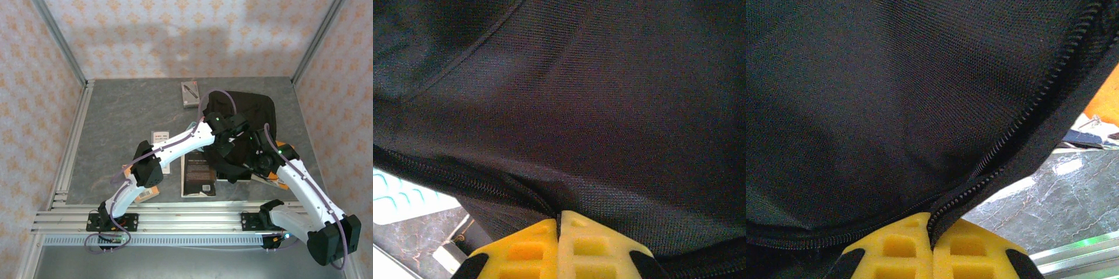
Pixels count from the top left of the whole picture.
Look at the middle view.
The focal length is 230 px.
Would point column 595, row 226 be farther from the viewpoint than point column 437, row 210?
no
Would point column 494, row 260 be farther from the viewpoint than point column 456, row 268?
no
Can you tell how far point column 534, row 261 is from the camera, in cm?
Point column 534, row 261 sits 6.0cm from the camera.
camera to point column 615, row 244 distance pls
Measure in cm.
The range from the camera to point column 615, row 244 is 6.6cm.
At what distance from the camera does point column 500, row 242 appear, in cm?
Along the camera's viewing axis, point column 500, row 242 is 7.0cm out.
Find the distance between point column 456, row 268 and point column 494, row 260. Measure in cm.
The segment joining point column 456, row 268 and point column 494, row 260 has a length of 19.8cm.
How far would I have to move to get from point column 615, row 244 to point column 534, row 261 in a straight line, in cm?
Between point column 615, row 244 and point column 534, row 261, the distance is 2.4cm.
